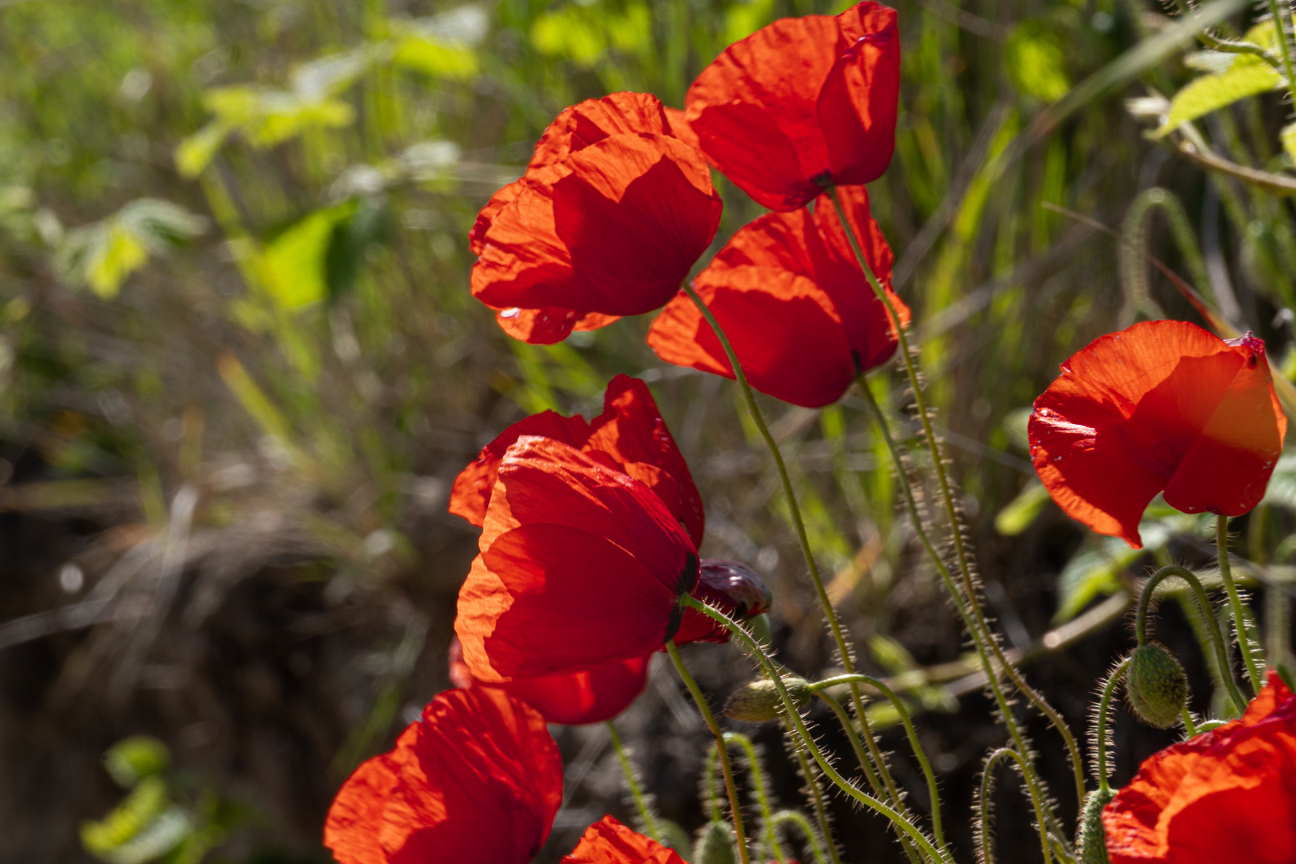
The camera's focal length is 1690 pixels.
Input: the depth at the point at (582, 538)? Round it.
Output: 14 in
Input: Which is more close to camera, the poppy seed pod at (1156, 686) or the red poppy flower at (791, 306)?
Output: the poppy seed pod
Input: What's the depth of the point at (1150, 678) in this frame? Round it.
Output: 13 in
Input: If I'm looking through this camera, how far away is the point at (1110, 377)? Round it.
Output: 13 in
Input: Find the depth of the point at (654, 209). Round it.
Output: 15 in
